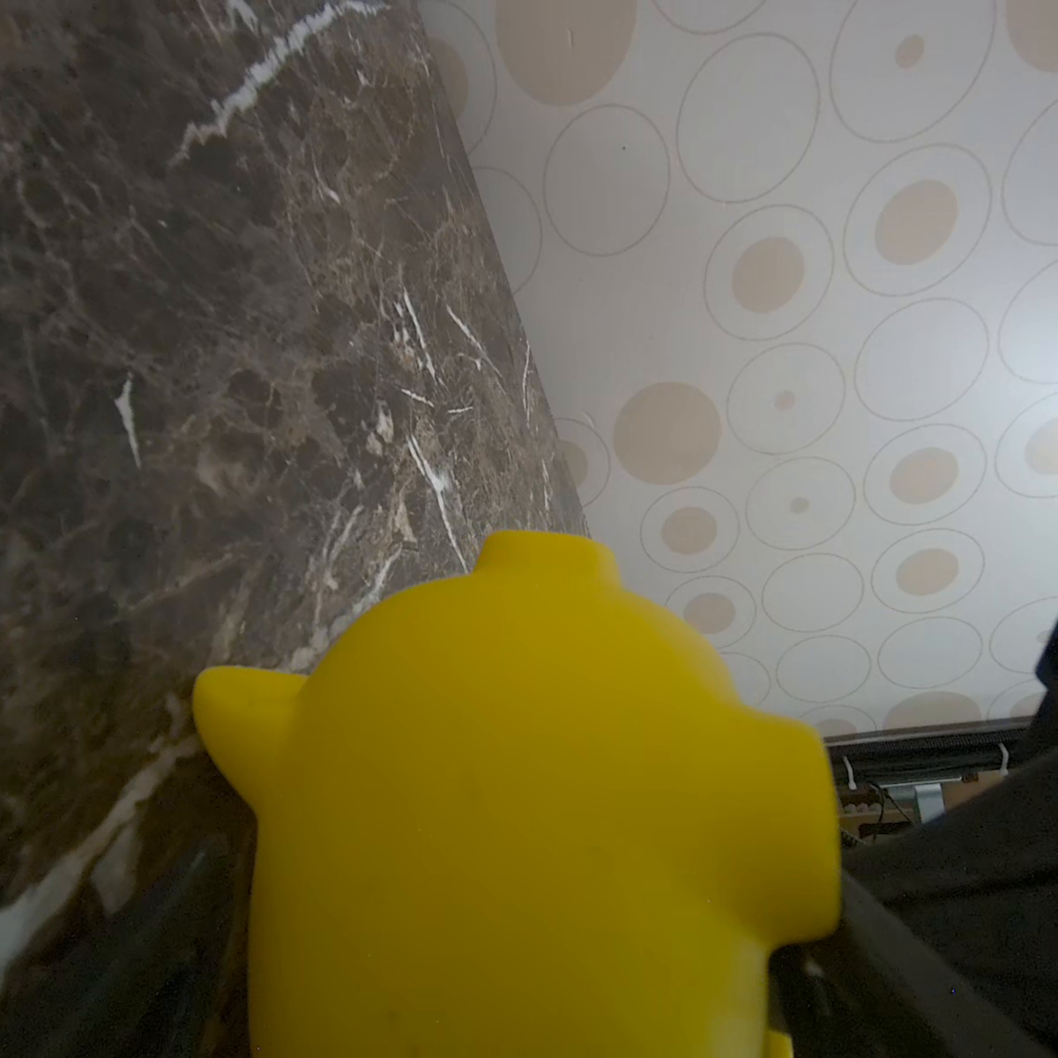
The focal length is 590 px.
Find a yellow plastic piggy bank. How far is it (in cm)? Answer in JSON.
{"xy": [545, 853], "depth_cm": 8.2}
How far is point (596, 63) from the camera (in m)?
0.457
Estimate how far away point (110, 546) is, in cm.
10.9
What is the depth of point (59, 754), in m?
0.093
